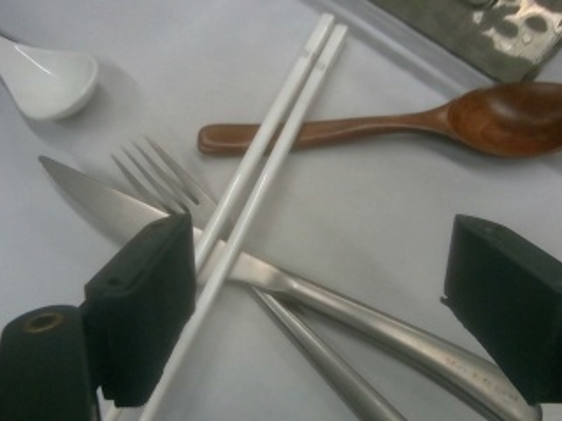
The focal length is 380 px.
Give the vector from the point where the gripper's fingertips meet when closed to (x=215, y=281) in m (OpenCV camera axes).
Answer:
(-0.038, 0.023, 0.047)

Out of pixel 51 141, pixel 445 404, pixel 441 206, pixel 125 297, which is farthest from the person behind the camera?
pixel 51 141

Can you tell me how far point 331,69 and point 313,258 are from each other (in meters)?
0.102

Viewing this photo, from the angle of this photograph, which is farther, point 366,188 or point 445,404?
point 366,188

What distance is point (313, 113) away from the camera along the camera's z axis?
194 millimetres

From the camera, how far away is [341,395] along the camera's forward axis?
15.0cm

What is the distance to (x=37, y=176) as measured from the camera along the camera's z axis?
19.1 cm

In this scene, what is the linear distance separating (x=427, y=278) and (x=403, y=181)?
46mm

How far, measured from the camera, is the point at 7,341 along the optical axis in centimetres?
5.9

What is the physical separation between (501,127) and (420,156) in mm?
36

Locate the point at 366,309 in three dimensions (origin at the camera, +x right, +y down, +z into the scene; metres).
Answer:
(0.035, 0.040, 0.155)

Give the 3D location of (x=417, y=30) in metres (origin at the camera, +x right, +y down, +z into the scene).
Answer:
(0.073, -0.097, 0.204)

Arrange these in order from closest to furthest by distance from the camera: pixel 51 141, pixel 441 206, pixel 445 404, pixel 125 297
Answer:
1. pixel 125 297
2. pixel 445 404
3. pixel 441 206
4. pixel 51 141

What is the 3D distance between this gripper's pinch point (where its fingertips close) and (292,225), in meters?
0.063

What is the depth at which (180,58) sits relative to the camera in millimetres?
210

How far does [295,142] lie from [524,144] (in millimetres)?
102

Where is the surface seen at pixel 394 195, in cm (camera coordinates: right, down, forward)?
(5.3, -0.7, 17.7)

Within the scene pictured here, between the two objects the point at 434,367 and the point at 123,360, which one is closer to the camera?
the point at 123,360

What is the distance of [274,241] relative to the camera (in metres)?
0.173

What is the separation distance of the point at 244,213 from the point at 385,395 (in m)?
0.096

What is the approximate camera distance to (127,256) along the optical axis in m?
0.077

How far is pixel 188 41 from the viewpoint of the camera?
214 mm

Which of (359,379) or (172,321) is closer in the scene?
(172,321)

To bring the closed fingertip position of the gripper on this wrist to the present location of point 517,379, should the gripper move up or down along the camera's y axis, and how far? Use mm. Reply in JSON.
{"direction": "down", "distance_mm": 27}

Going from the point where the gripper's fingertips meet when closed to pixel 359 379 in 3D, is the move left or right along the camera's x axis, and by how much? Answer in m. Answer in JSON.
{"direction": "right", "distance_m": 0.020}

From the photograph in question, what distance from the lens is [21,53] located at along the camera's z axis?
8.00 inches

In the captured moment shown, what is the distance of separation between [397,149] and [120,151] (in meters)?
0.138
